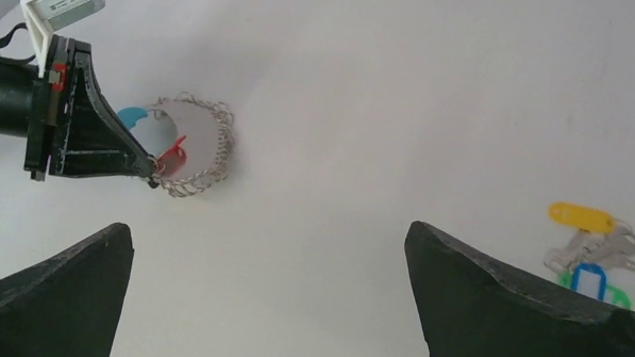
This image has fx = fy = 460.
Input: With respect to the gripper, is the blue-teal key at column 592, row 282 located on the left or on the right?
Output: With the gripper as reference, the blue-teal key at column 592, row 282 sits to the right.
Input: Is the yellow key at column 581, row 214 on the gripper's right or left side?
Output: The yellow key at column 581, row 214 is positioned to the gripper's right.
Input: In the approach direction, what's the distance between the fingertips and the blue-teal key at column 592, row 282 in centimeters?
Output: The fingertips would draw even with the blue-teal key at column 592, row 282 after a forward move of 7.4 cm.
